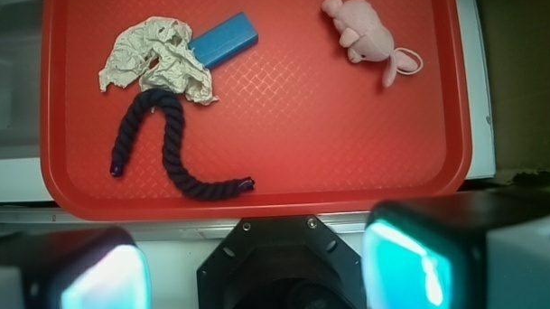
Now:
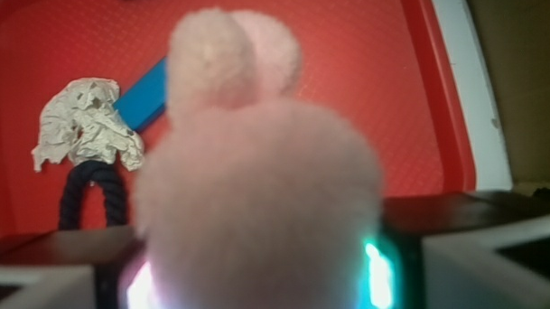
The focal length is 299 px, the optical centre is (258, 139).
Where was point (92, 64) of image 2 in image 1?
[169, 7]
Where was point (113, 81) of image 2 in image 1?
[187, 25]
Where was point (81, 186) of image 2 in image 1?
[145, 110]
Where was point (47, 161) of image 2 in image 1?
[112, 84]
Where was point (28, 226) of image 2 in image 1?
[78, 141]
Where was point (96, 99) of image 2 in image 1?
[175, 36]
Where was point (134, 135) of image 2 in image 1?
[207, 71]
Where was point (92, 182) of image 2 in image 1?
[153, 109]
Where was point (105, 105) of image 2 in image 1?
[183, 42]
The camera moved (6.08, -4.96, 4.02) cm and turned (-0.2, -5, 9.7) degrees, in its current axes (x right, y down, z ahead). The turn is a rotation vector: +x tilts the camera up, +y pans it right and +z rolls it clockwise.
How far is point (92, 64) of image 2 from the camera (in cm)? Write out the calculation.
Same point in image 1: (169, 7)
Lens distortion: small
Corrected for the turn = (169, 7) rotated by (0.2, 5, -9.7) degrees = (176, 23)
Parallax in x = 176 − 92 = 84 px
Pixels from centre = 176 − 258 = -82 px
Depth = (focal length × move right − pixels from centre × move ahead) / parallax = (299 × 6.08 − (-82) × 4.02) / 84 = (1817.92 − (-329.64)) / 84 = 2147.56 / 84 = 25.6 cm
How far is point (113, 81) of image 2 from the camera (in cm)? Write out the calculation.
Same point in image 1: (187, 25)
Lens distortion: small
Corrected for the turn = (187, 25) rotated by (0.2, 5, -9.7) degrees = (196, 37)
Parallax in x = 196 − 113 = 83 px
Pixels from centre = 196 − 258 = -62 px
Depth = (focal length × move right − pixels from centre × move ahead) / parallax = (299 × 6.08 − (-62) × 4.02) / 83 = (1817.92 − (-249.24)) / 83 = 2067.16 / 83 = 24.9 cm
